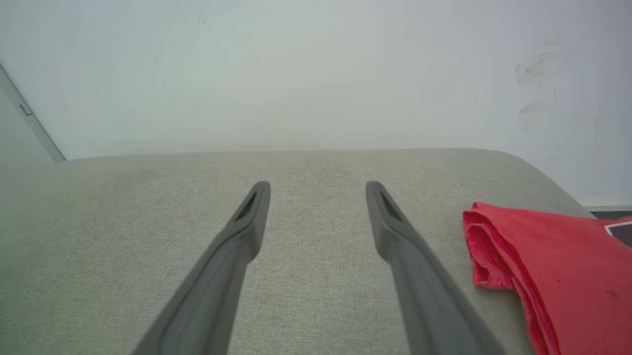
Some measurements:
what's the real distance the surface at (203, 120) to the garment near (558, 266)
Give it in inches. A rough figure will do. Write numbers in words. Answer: Twenty-nine inches
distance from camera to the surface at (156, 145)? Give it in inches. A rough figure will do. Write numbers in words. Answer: Twenty-nine inches
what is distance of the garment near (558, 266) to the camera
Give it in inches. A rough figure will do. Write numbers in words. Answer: Eight inches
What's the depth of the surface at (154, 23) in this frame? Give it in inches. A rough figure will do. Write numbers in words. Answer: Twenty-two inches
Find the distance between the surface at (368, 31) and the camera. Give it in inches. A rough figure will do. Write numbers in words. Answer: Twenty inches
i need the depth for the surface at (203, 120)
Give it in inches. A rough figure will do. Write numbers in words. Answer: Twenty-six inches
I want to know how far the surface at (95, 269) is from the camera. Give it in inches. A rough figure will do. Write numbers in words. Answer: Ten inches
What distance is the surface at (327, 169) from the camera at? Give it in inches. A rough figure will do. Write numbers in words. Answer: Sixteen inches
